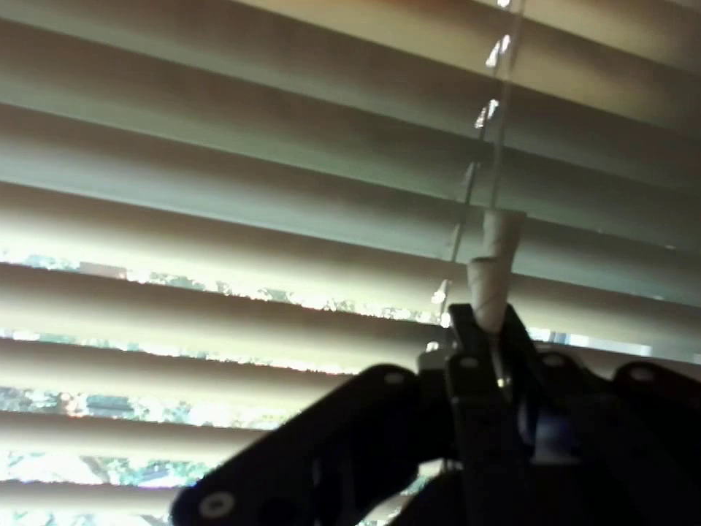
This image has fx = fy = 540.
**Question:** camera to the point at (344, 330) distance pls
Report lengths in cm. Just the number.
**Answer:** 16.3

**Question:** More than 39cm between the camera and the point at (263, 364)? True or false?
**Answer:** False.

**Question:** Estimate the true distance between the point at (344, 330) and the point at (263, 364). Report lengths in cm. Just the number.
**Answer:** 2.6

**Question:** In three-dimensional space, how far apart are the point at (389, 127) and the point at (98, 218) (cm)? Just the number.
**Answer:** 8.2

